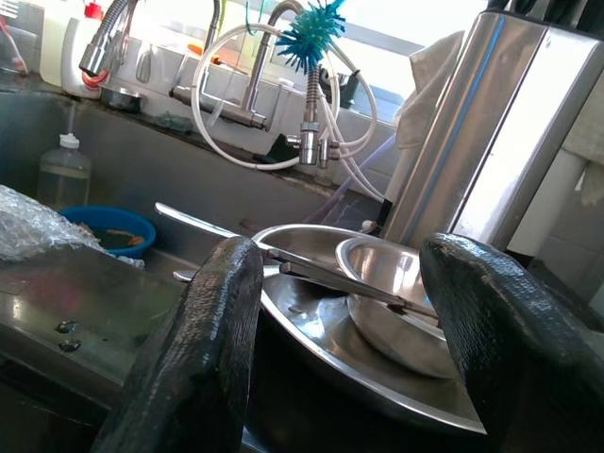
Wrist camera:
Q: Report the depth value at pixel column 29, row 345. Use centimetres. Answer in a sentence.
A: Pixel column 29, row 345 has a depth from the camera of 14.9 cm.
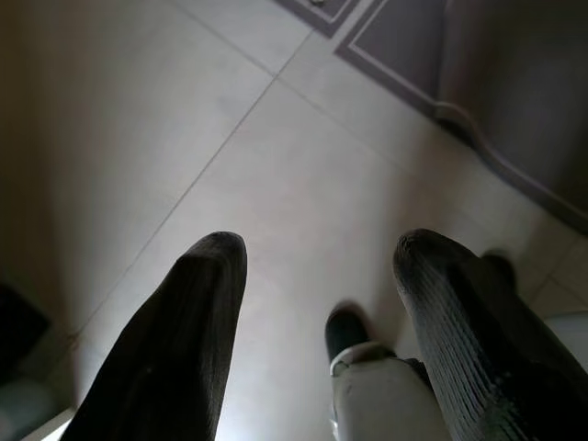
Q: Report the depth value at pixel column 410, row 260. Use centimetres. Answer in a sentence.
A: Pixel column 410, row 260 has a depth from the camera of 9.3 cm.
